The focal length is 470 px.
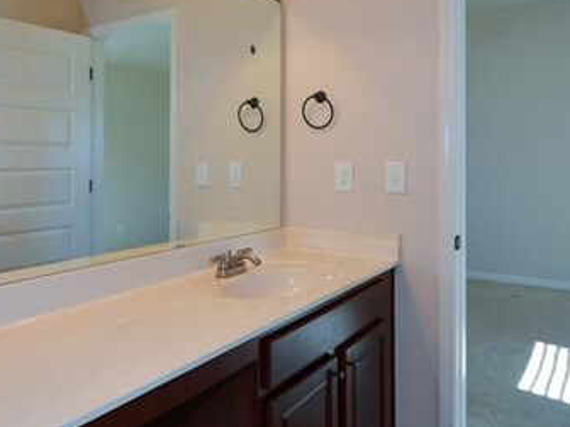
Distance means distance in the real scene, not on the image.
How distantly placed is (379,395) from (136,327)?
1.07 m

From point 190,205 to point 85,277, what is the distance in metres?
0.60

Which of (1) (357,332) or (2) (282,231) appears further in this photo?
(2) (282,231)

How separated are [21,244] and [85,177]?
0.91 ft

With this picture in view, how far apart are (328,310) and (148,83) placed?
102 centimetres

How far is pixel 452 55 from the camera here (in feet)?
5.78

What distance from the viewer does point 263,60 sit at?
2143 millimetres

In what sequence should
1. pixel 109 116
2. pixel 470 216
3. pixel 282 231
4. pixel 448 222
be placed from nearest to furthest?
pixel 109 116, pixel 448 222, pixel 282 231, pixel 470 216

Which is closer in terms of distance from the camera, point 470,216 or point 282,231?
point 282,231

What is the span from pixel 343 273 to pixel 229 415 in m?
0.66

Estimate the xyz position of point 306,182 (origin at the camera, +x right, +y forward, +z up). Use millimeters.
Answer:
(97, 2172, 153)

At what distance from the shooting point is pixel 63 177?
142 centimetres

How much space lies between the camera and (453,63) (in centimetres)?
177

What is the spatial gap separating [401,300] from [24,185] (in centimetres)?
145

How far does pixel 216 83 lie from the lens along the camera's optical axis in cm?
200

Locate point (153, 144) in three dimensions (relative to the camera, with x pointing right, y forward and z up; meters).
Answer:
(-0.49, 1.74, 0.26)

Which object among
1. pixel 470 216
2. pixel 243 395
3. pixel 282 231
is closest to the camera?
pixel 243 395

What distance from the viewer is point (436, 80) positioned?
180 centimetres

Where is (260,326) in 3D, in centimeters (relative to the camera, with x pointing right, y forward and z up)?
(-6, 123, -28)

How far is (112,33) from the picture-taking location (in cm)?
152

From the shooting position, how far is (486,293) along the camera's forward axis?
4.46m

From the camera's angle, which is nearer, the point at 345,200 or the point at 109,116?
the point at 109,116

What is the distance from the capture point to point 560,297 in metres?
4.29
